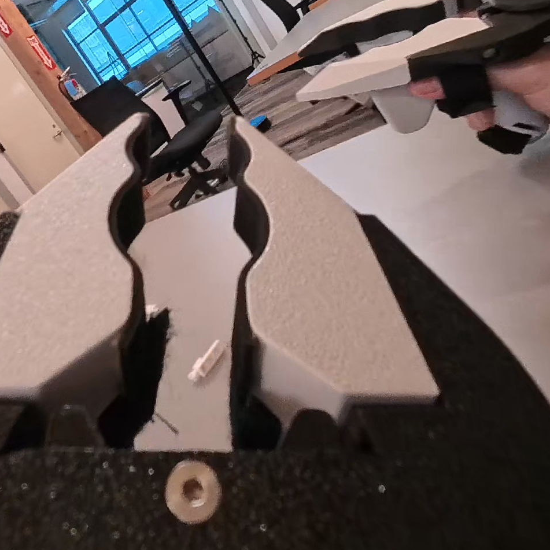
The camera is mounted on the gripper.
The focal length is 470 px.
What is the distance between the camera and the point at 133,229?
A) 3.1 cm
B) 4.6 cm
C) 10.3 cm
D) 6.9 cm
-> C) 10.3 cm
State how much farther from the camera the point at 209,156 is than the point at 410,225.
A) 185.6 cm
B) 359.3 cm
-> B) 359.3 cm
How far are the point at 133,229 and the point at 410,225 from each other?
A) 26.6 cm
B) 52.4 cm
-> A) 26.6 cm
I want the one farther from the camera, the point at 450,337 or the point at 72,120.
A) the point at 450,337
B) the point at 72,120
-> B) the point at 72,120
From this vantage point, how far off is the point at 473,506?
A) 21.9 cm
B) 11.8 cm
C) 40.5 cm
D) 6.4 cm
-> D) 6.4 cm
